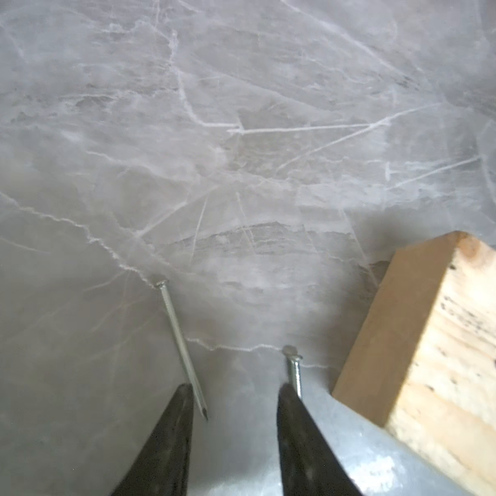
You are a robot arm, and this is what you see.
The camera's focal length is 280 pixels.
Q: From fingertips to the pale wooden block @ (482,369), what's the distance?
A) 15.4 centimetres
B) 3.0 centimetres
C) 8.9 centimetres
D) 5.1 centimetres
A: C) 8.9 centimetres
